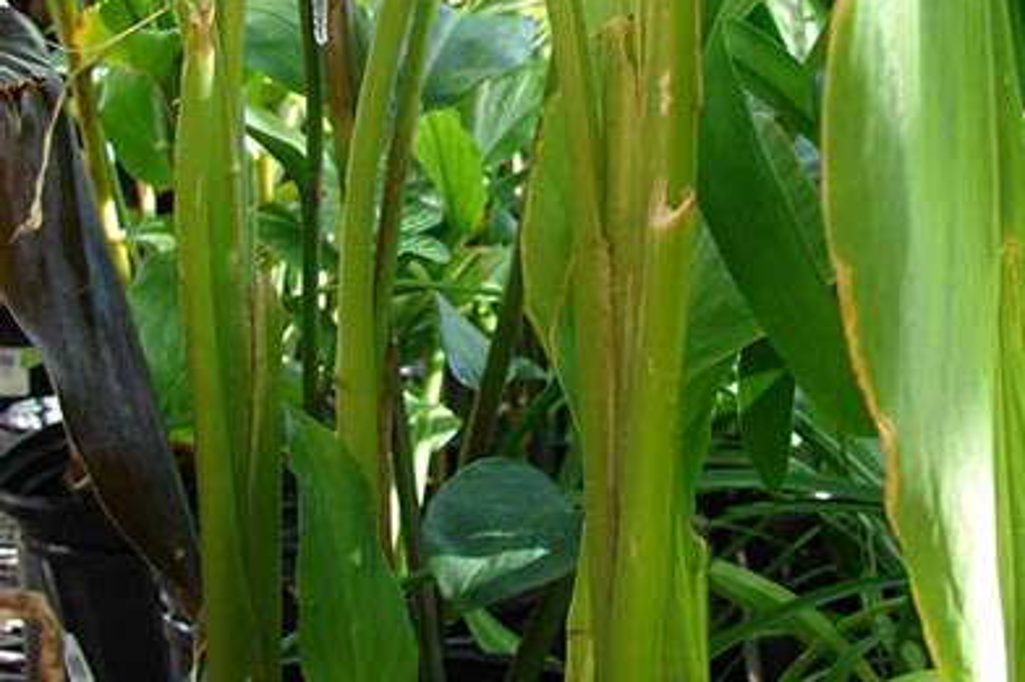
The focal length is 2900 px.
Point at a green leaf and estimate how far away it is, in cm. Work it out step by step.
Pixel: (775, 239)
Opposite edges: (707, 56), (848, 432)
Apparent span = sqrt((848 - 707)^2 + (432 - 56)^2) = 402 px
Actual span: about 16.9 cm
Distance from the camera = focal length * actual span / apparent span = 2900 * 16.9 / 402 = 121.9 cm
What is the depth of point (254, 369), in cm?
129.6
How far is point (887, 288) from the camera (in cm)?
86.5
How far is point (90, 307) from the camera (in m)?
1.342
